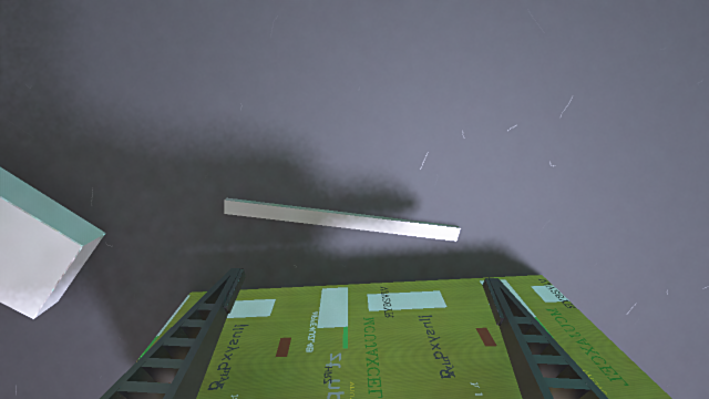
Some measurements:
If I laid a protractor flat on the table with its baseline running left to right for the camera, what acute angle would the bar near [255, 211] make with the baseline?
8 degrees.
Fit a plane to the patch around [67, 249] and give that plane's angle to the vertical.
90 degrees.
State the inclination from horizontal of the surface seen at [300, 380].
90 degrees.
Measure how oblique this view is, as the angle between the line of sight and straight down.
21 degrees.
